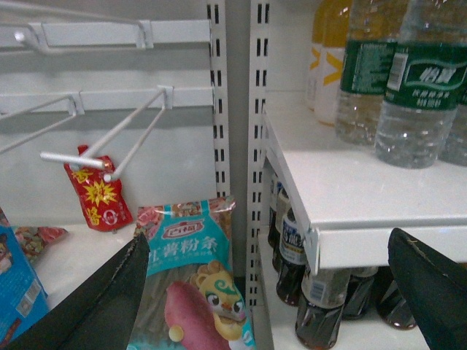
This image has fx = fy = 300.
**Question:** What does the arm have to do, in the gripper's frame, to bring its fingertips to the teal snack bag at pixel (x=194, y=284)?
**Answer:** It's 72mm left, 271mm down and 215mm forward.

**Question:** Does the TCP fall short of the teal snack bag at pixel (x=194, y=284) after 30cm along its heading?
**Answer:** no

